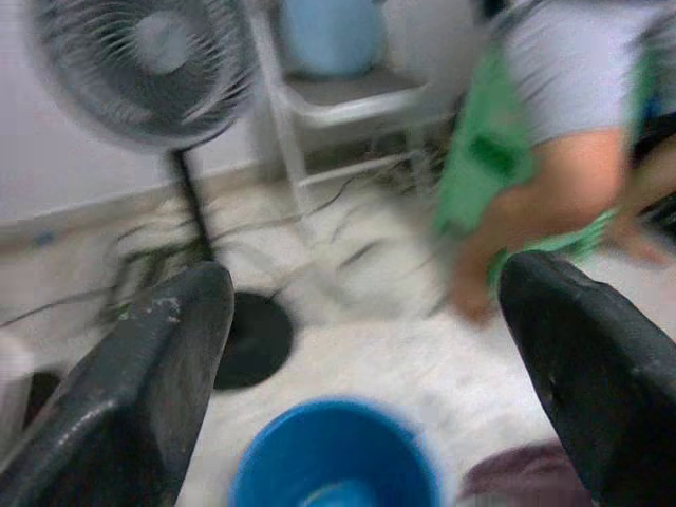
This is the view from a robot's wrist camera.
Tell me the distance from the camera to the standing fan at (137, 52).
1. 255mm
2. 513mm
2
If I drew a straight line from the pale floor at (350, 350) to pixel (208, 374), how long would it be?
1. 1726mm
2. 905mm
2
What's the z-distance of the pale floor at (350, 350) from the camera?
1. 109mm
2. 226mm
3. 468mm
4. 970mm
4
